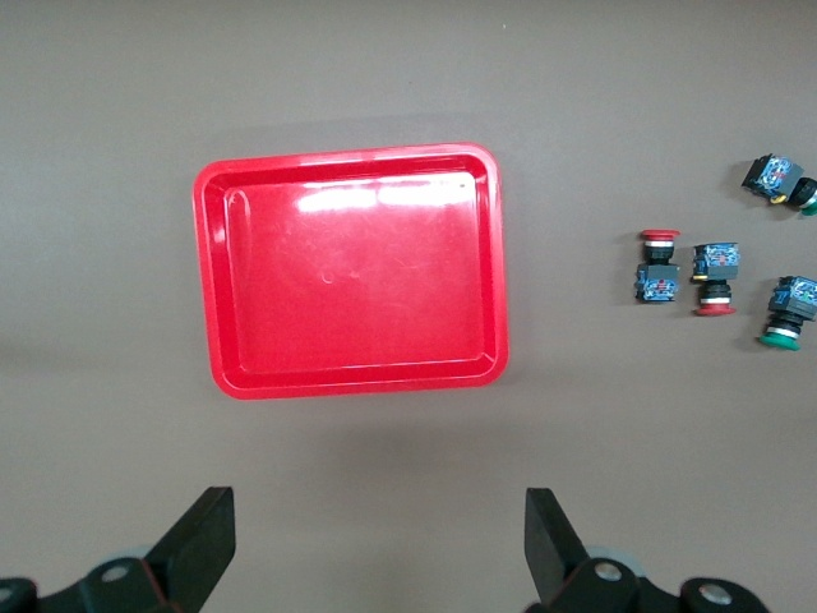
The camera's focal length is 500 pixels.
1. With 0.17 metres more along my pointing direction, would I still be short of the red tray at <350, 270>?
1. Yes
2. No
1.
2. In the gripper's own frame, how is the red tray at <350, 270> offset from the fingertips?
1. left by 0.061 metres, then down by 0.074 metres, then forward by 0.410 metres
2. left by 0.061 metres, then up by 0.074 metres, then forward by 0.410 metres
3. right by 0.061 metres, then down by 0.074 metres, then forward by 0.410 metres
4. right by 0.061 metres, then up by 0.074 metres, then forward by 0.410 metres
2.
